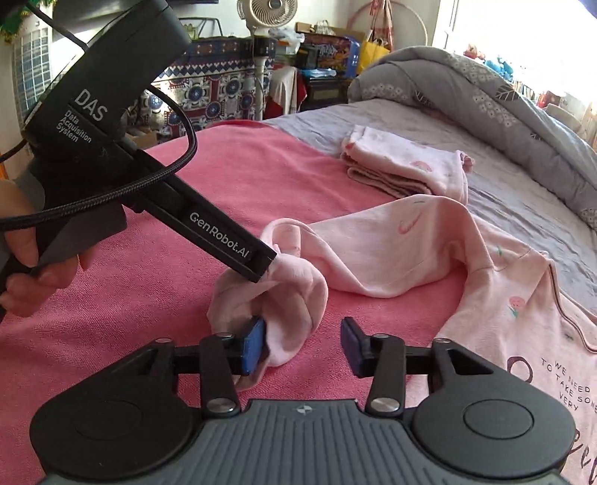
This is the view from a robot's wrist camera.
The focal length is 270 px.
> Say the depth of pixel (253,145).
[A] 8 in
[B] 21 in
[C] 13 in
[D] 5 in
C
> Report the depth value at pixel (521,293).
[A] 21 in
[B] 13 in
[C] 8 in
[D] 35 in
C
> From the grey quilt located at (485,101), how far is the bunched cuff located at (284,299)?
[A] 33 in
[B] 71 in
A
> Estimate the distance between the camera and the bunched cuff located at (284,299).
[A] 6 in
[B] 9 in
A
